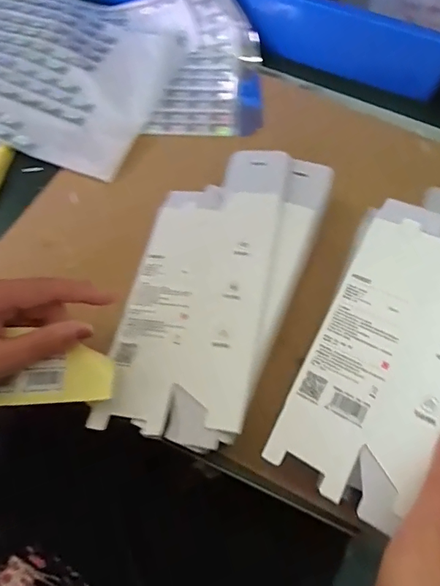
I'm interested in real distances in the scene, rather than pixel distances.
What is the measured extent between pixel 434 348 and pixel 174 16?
54.1 centimetres

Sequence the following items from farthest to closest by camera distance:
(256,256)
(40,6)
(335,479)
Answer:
(40,6)
(256,256)
(335,479)

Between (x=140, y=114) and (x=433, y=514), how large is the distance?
1.584ft

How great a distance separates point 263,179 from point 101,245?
0.183m

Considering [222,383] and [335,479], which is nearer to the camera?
[335,479]

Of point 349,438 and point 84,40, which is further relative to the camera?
point 84,40

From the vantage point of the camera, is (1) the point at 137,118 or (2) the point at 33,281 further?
(1) the point at 137,118

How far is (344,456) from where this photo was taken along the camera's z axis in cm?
32.9

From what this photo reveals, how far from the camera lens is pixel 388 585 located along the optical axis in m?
0.275

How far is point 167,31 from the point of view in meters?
0.587

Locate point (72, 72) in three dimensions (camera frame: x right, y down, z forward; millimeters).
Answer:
(-178, -271, 552)

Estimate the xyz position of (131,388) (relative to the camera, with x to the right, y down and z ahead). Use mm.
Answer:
(-67, 72, 389)

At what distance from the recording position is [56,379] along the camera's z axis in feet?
1.223

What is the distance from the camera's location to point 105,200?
1.665 feet

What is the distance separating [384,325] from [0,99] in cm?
49.3

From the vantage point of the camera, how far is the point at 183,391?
37.7 centimetres

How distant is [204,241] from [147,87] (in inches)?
9.81

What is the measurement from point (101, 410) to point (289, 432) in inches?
5.77

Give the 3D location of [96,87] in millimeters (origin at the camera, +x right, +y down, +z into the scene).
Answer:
(-149, -252, 547)

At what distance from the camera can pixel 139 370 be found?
1.298ft

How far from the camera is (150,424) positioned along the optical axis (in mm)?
376

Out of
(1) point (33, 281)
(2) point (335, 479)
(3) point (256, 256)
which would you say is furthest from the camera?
(3) point (256, 256)

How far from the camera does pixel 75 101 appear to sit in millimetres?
539
